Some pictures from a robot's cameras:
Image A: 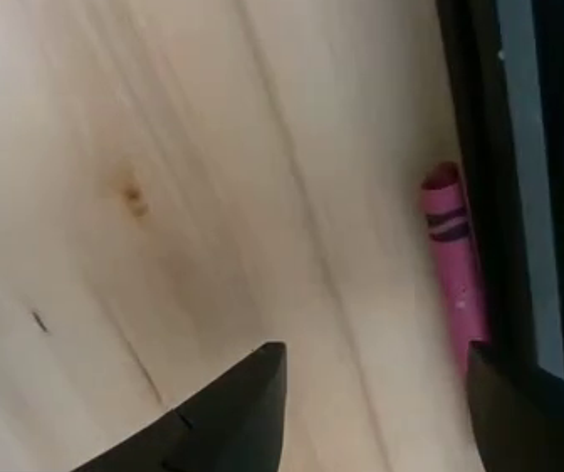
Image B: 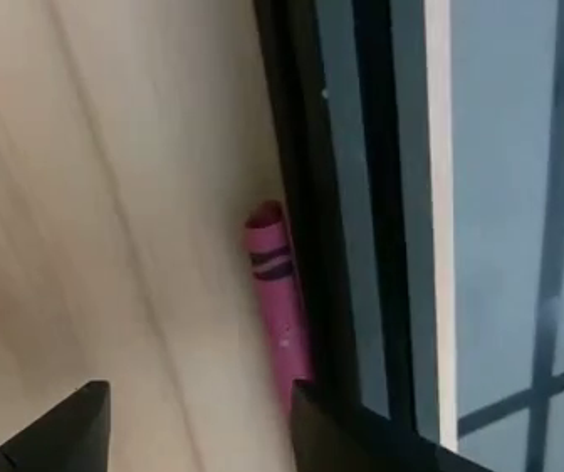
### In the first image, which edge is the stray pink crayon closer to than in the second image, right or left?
Right

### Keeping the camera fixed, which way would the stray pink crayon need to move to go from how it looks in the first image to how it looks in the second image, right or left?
Left

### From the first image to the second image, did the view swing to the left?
No

